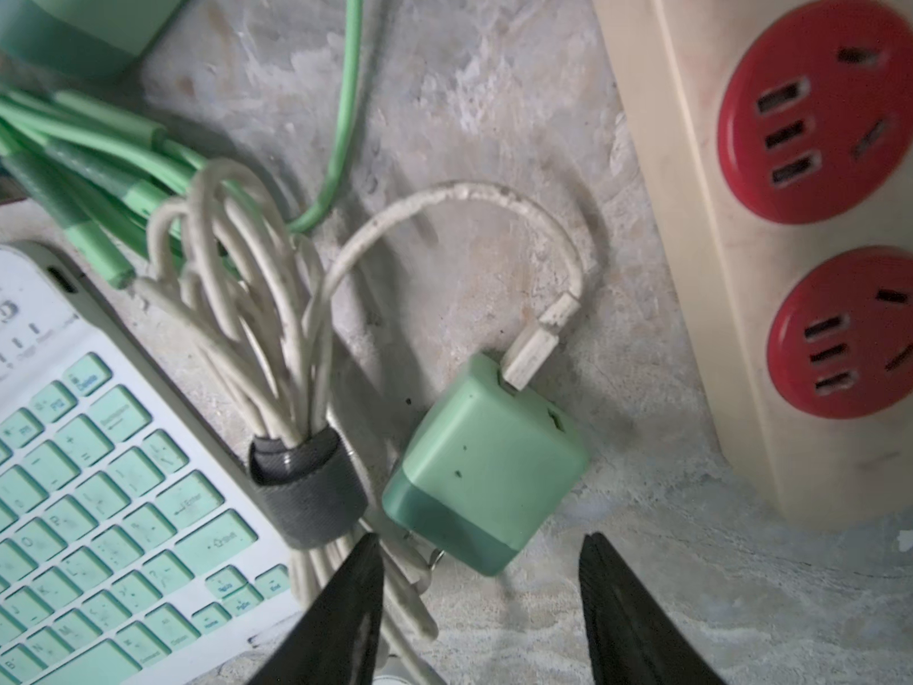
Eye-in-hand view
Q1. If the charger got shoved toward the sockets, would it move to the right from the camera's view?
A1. yes

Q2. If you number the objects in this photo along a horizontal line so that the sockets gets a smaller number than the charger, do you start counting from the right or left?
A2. right

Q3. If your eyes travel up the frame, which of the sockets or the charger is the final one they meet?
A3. the sockets

